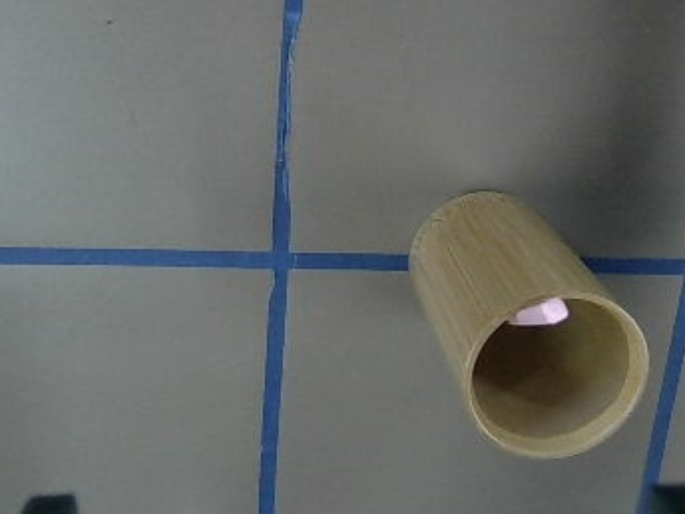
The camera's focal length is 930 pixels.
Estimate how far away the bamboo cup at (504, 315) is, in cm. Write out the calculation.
Real size ≈ 14.2 cm
Opposite edges: (424, 223), (609, 435)
Size in the image = √((609 − 424)² + (435 − 223)²) = 281 px
Distance from the camera = focal length × real size / size in the image = 930 × 14.2 / 281 = 47.0 cm
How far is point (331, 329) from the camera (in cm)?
52.9
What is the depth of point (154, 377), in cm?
53.2
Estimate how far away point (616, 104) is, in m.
0.495
